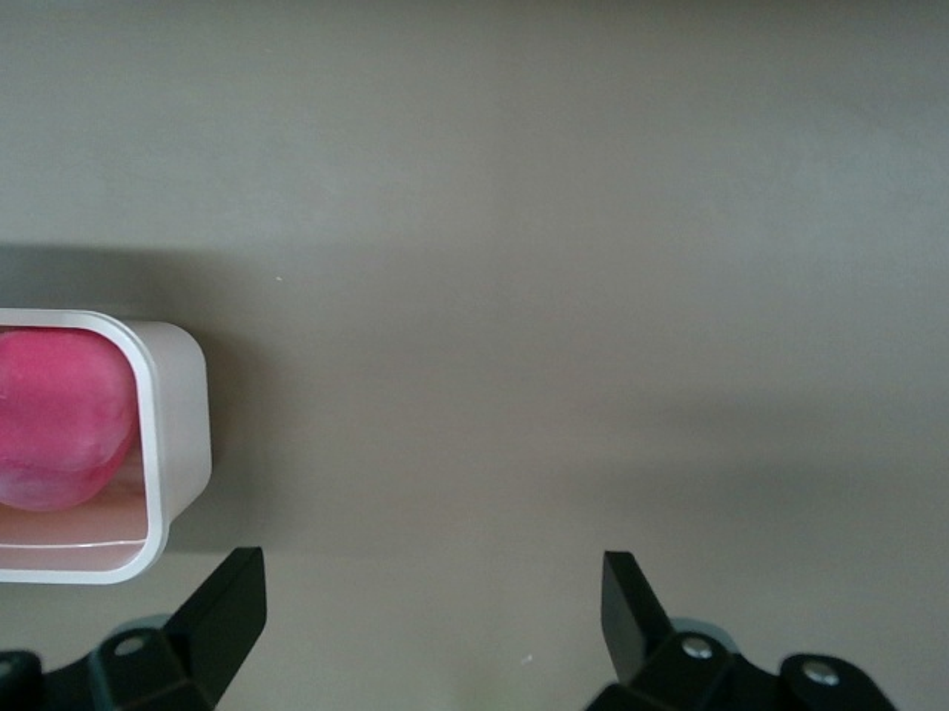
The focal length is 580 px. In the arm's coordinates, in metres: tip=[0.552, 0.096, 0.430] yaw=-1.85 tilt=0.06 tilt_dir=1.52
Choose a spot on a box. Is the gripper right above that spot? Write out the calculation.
Box: at (172, 430)
Going straight down, the gripper lands at: (488, 361)
Gap right in the image ≈ -0.274 m
Gap up in the image ≈ -0.043 m
Image right, in the arm's axes = (cos(yaw), sin(yaw)) = (cos(-1.85), sin(-1.85)) = (-0.276, -0.961)
Image up, in the arm's axes = (-sin(yaw), cos(yaw)) = (0.961, -0.276)
Move = gap right * image right + gap up * image up = -0.274 * (-0.276, -0.961) + (-0.043) * (0.961, -0.276) = (0.034, 0.275) m
Goal = tip + move = (0.552, 0.096) + (0.034, 0.275) = (0.586, 0.371) m
Length of the move = sqrt(0.034^2 + 0.275^2) = 0.277 m
Lined up (within 0.02 m)? 0.277 >= 0.02, so no
